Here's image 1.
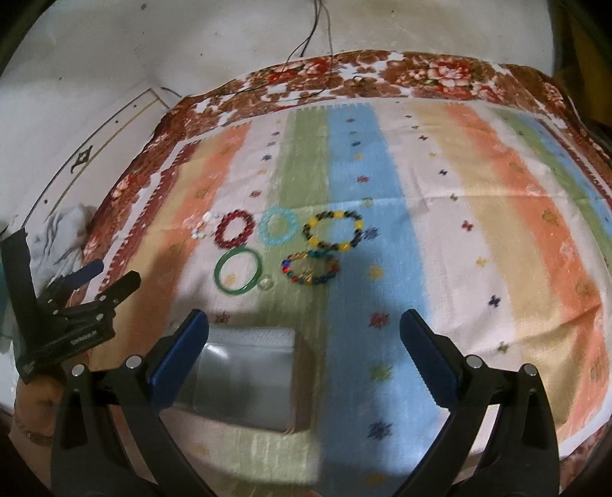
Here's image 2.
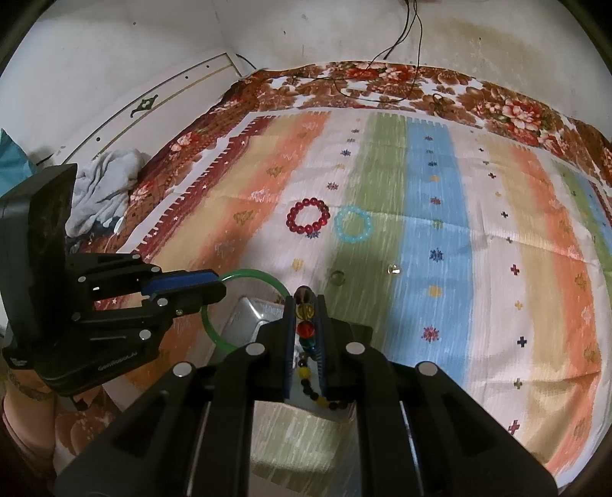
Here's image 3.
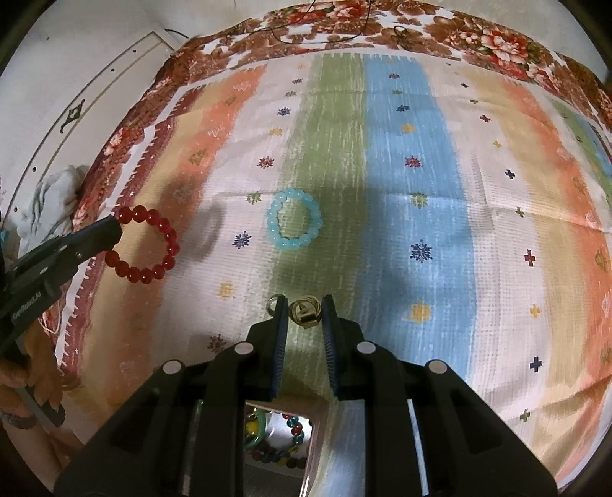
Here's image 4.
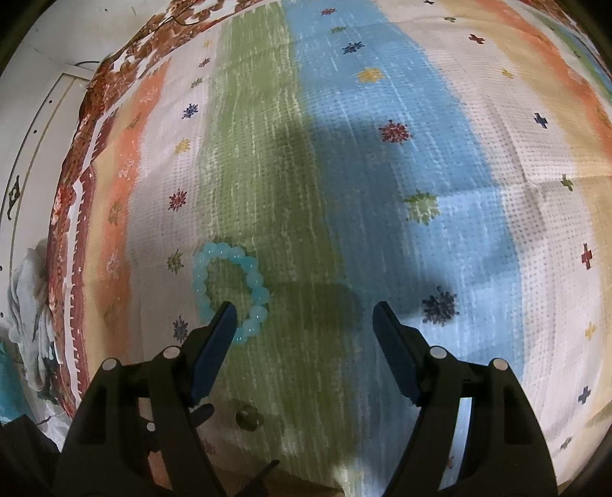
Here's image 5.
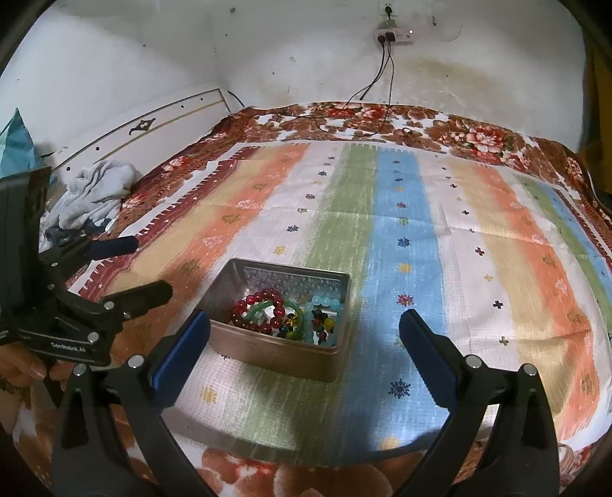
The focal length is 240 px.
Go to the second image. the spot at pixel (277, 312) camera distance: 0.242 metres
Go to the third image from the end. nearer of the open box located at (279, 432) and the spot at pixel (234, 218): The open box located at (279, 432)
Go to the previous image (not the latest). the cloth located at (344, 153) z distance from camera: 0.148 metres
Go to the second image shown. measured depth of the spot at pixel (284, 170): 0.476 metres
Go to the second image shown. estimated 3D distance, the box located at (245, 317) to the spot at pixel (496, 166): 0.591 metres
